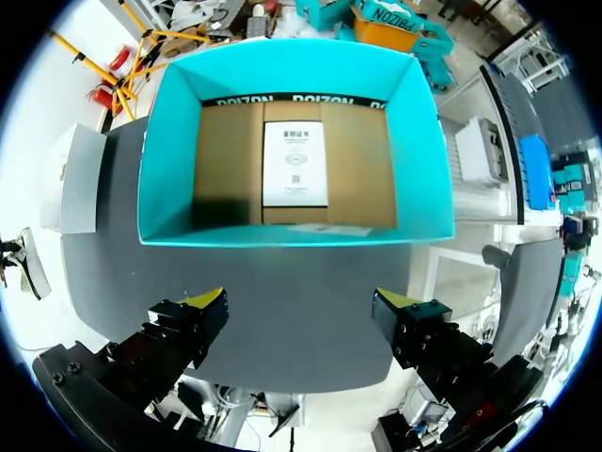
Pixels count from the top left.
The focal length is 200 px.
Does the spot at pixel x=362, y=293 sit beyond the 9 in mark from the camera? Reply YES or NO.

YES

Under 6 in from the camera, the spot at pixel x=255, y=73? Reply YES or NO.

NO

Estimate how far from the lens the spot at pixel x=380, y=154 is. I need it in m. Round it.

Around 0.34 m.

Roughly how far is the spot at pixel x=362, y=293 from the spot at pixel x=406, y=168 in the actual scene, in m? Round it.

0.24 m

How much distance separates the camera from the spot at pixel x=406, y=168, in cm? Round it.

Around 30 cm.

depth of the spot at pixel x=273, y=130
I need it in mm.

I'd say 344 mm.

